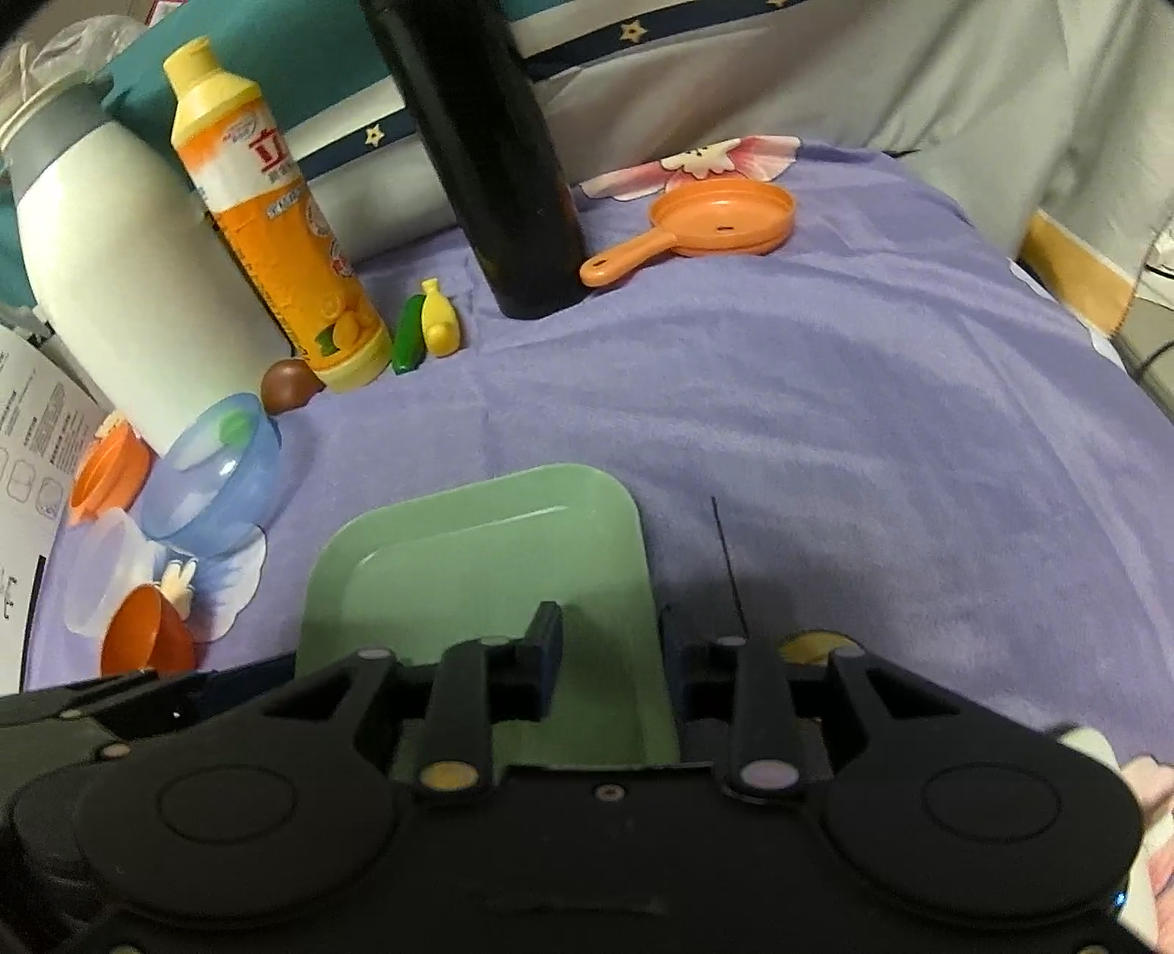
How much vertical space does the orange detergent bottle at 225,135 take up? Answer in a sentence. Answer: Its top is 19.9 centimeters up.
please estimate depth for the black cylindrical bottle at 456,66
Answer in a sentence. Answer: That's 19.7 centimeters.
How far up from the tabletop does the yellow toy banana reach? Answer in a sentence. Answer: It stands 2.1 centimeters high.
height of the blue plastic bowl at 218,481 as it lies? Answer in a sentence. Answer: It stands 4.4 centimeters high.
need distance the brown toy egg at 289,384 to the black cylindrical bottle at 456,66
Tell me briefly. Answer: Close to 22.9 centimeters.
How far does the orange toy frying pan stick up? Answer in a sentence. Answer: It stands 1.6 centimeters high.
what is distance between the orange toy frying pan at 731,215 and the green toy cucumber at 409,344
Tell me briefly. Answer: About 22.4 centimeters.
